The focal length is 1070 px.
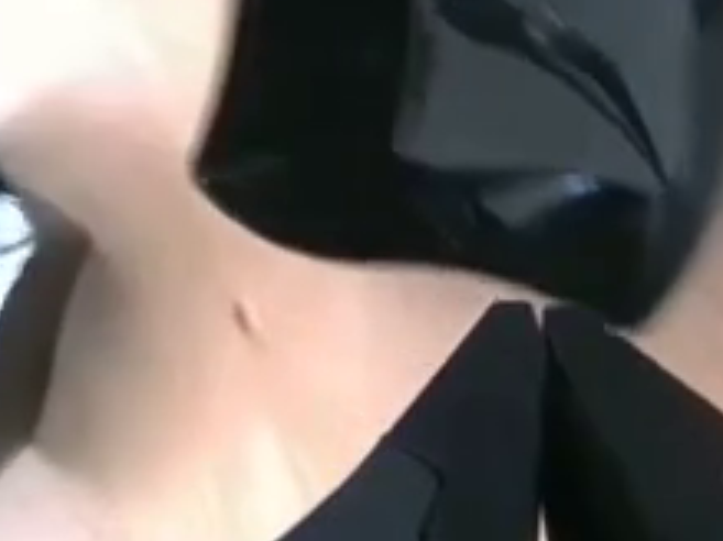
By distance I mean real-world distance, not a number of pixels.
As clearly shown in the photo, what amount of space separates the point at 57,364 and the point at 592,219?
144 mm

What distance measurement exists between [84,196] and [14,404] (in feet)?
0.160

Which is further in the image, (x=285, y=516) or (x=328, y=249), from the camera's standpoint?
(x=285, y=516)

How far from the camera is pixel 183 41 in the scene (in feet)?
0.775

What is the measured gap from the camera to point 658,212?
0.155 meters

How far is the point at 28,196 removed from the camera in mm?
243

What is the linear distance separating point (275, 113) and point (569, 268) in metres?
0.062

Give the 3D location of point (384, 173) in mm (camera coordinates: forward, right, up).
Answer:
(189, 4, 17)

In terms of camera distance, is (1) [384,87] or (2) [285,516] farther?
(2) [285,516]

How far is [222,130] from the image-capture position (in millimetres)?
191

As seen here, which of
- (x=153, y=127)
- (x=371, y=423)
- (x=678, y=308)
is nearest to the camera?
(x=678, y=308)

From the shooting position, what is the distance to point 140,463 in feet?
0.788

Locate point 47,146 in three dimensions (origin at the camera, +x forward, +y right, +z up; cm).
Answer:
(25.9, -7.4, 3.0)

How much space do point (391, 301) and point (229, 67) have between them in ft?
0.174

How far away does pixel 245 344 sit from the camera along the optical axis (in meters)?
0.224

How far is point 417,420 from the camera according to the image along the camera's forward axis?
0.079 metres

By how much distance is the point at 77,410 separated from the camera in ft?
0.823
